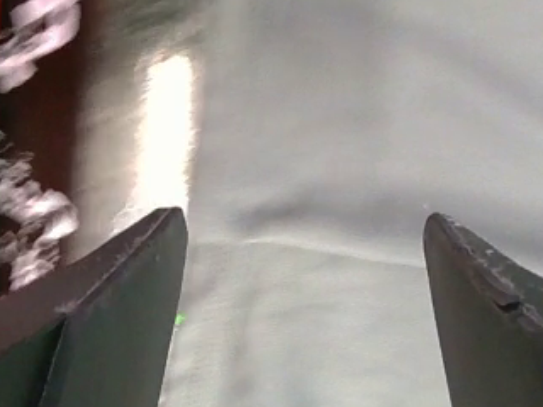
Is distance camera to pixel (307, 197) smaller than 340 millimeters?
yes
What's the camera's distance to pixel (58, 178)?
It's about 241 millimeters away.
Camera-wise, pixel (223, 199) or pixel (475, 246), which is closer?
Going with pixel (475, 246).
the depth at pixel (433, 65)?
The camera is 220 millimeters from pixel (433, 65).
